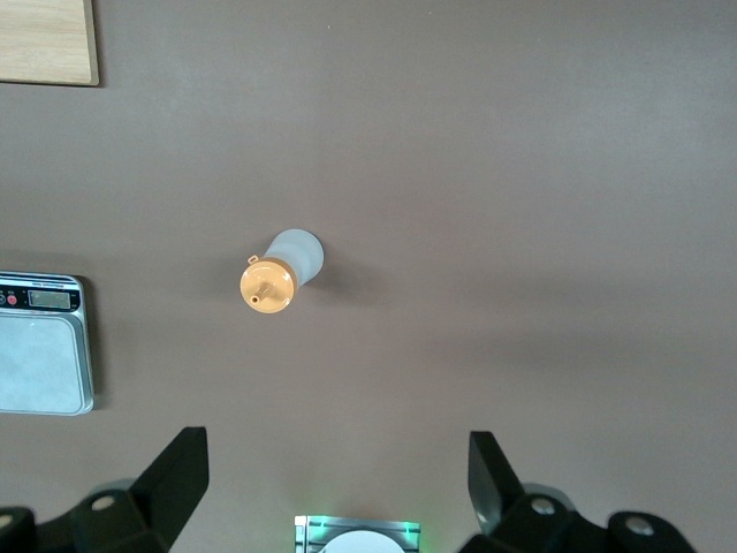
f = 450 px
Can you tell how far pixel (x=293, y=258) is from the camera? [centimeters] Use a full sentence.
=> From where the picture was taken, pixel (x=293, y=258) is about 47.7 centimeters away.
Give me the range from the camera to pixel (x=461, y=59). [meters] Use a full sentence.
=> Pixel (x=461, y=59) sits 0.521 meters from the camera.
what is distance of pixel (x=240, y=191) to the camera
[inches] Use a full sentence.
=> The camera sees pixel (x=240, y=191) at a depth of 22.4 inches.
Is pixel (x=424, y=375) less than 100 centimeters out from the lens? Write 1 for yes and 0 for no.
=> 1
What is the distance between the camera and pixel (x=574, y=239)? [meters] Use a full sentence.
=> Pixel (x=574, y=239) sits 0.572 meters from the camera.
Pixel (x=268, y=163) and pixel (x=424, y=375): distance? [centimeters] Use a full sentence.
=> Measured point to point, pixel (x=268, y=163) and pixel (x=424, y=375) are 35.2 centimeters apart.
